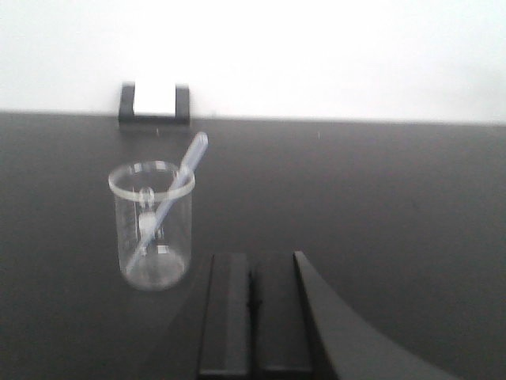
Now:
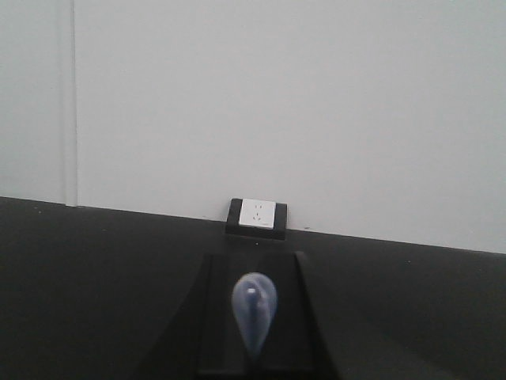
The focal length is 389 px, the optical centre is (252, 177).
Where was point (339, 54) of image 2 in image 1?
out of view
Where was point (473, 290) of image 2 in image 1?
[379, 151]
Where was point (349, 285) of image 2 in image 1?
[259, 159]
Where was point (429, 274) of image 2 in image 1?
[338, 142]
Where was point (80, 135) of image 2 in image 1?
out of view
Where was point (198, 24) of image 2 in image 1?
out of view
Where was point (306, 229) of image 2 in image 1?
[212, 112]
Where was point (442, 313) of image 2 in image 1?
[351, 173]
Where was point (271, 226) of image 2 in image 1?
[172, 113]
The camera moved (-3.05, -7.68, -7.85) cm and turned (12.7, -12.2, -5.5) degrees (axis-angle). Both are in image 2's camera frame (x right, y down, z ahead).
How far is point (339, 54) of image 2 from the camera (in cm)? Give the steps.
In image 1: out of view, so can't triangulate
Depth ≈ 91.9 cm
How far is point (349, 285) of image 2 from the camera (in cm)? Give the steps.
In image 1: (259, 159)
Lens distortion: small
Without the rotation = (259, 159) rotated by (-12.7, 12.2, 5.5) degrees = (342, 252)
Disparity in y = 252 − 285 = -33 px
Pixels from centre = 252 − 177 = 75 px
Depth = (focal length × move down − pixels from centre × move ahead) ÷ disparity = (389 × (-7.68) − 75 × (-7.85)) ÷ (-33) = (-2987.52 − (-588.75)) ÷ (-33) = -2398.77 ÷ (-33) = 72.7 cm
